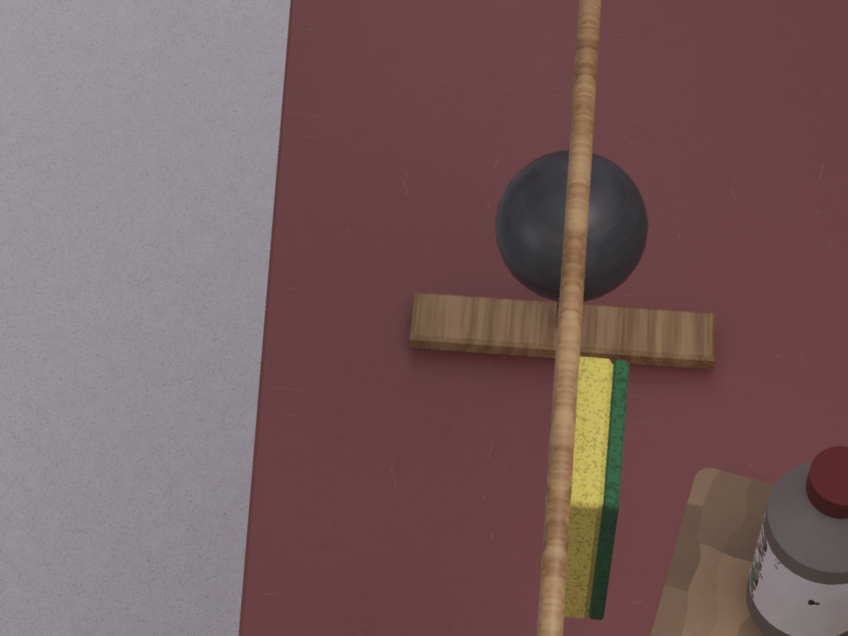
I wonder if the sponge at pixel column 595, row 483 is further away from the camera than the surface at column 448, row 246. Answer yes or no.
no
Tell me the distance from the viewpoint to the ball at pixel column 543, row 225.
93.3 centimeters
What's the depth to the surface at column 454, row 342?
115.7 centimeters
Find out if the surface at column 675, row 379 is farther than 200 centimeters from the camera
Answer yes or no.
no
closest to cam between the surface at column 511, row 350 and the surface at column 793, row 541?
the surface at column 793, row 541
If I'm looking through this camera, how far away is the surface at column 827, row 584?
100.8 centimeters
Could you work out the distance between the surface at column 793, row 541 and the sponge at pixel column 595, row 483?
21.1 centimeters
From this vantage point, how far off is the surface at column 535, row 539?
110.6 centimeters
